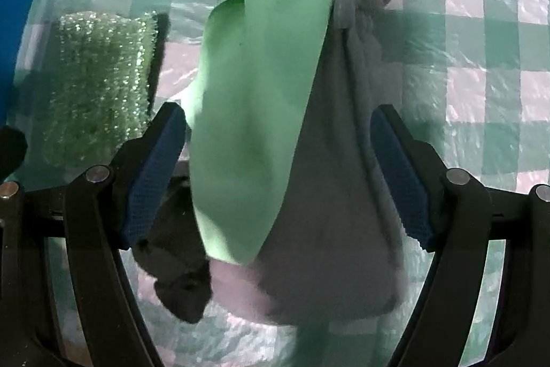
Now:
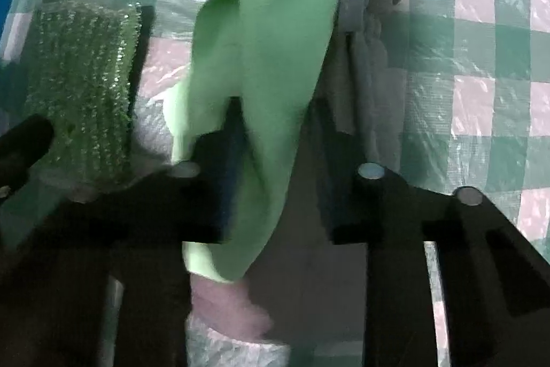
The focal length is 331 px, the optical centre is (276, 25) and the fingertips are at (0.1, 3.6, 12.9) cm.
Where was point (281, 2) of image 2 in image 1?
[280, 9]
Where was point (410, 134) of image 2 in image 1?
[407, 121]
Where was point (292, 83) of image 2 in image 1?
[292, 80]
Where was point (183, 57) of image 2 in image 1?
[197, 59]
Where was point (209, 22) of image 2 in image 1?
[218, 27]
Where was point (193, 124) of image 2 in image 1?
[206, 119]
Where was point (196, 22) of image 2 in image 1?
[206, 28]
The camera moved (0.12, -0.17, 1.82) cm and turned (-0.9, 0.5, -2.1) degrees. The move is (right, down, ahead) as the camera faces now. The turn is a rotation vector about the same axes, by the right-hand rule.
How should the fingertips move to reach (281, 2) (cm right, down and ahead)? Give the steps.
Same point in image 1: (280, 9)
Lens distortion: small
Corrected for the turn = (280, 9) rotated by (0.9, -0.5, 2.1) degrees = (278, 4)
Disparity in x = 278 - 281 = -3 px, too small to triangulate
Depth: about 11.4 cm
Right of the camera = (x - centre x) * depth / focal length = (281 - 276) * 11.4 / 331 = 0.2 cm
Down from the camera = (y - centre y) * depth / focal length = (2 - 25) * 11.4 / 331 = -0.8 cm
From the fingertips = (right, down, depth) - fingertips = (0.2, -0.8, 11.4) - (0.1, 3.6, 12.9) = (0.1, -4.4, -1.5) cm
Between the fingers? no
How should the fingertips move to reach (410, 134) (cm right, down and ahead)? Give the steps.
Same point in image 1: (407, 121)
Lens distortion: too large to triangulate
Depth: about 16.3 cm
Right of the camera: about 7.3 cm
Down from the camera: about 5.9 cm
From the fingertips = (right, down, depth) - fingertips = (7.3, 5.9, 16.3) - (0.1, 3.6, 12.9) = (7.2, 2.3, 3.4) cm
Between the fingers? no
